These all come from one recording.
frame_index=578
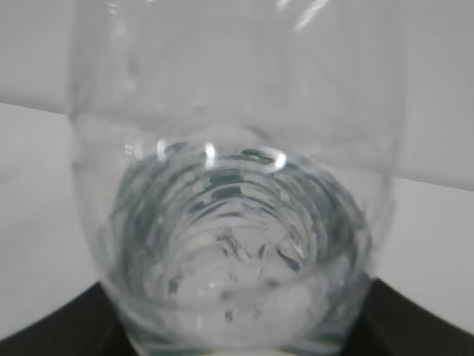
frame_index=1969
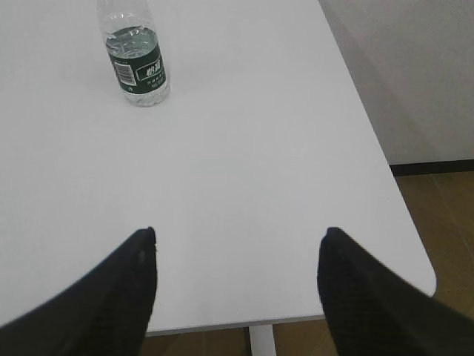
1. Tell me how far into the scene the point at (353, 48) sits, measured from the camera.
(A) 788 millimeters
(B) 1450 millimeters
(A)
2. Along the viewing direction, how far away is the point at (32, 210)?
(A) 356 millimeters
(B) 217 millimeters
(A)
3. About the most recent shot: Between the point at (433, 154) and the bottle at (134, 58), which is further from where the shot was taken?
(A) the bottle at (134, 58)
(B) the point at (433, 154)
(B)
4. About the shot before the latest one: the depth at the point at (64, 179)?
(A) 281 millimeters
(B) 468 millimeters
(B)
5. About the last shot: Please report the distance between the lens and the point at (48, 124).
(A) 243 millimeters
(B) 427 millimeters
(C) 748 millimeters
(B)
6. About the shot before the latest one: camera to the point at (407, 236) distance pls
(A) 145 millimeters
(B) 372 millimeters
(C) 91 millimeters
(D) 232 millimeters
(B)
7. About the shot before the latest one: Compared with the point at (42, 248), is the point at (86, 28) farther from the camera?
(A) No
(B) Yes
(B)
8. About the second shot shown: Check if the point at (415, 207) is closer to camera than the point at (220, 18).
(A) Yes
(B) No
(B)
